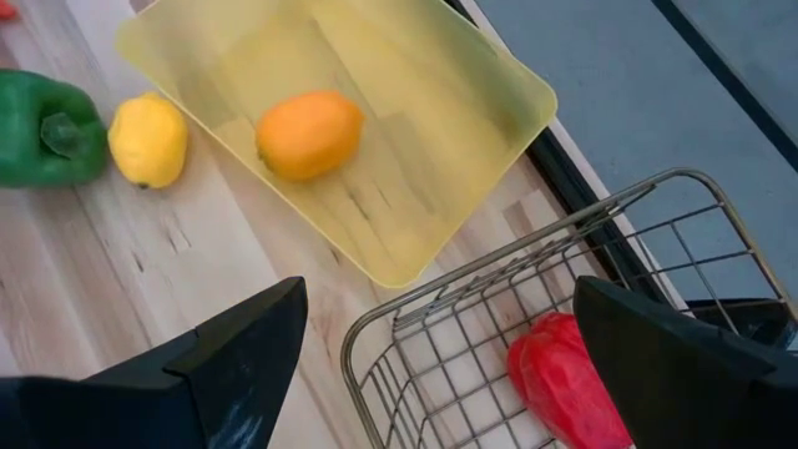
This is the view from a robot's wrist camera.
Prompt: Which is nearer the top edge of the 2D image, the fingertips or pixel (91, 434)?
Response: The fingertips are nearer the top of the 2D image than pixel (91, 434).

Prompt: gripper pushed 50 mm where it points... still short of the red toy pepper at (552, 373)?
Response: Yes.

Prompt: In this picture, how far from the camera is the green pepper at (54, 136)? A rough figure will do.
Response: The distance between the lens and the green pepper at (54, 136) is 257 mm.

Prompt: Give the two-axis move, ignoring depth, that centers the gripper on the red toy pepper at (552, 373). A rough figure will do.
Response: In the wrist camera view, aligning the jaws with the red toy pepper at (552, 373) takes a move of 78 mm to the right and 110 mm down.

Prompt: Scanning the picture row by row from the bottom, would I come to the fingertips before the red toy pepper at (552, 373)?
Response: No.

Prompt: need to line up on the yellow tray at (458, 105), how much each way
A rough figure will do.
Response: Pointing the fingers straight at the yellow tray at (458, 105) calls for a shift of 35 mm to the right and 32 mm up.

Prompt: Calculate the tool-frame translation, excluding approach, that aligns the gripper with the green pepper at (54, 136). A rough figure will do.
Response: Depth aside, aligning with the green pepper at (54, 136) needs a move of 236 mm to the left and 20 mm up.

